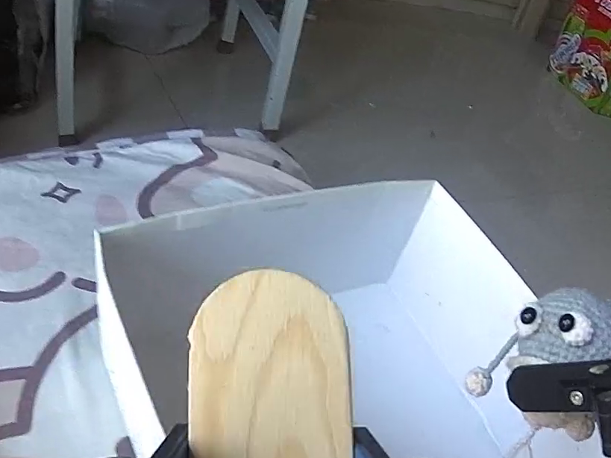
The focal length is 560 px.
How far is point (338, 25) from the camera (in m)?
1.363
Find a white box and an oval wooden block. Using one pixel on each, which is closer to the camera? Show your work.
White box: at (428, 298), depth ~ 45.1 cm
Oval wooden block: at (271, 379), depth ~ 13.9 cm
Comparison: 13.9 < 45.1
Closer to the camera: oval wooden block
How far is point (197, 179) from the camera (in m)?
0.543
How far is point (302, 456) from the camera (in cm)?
13.5
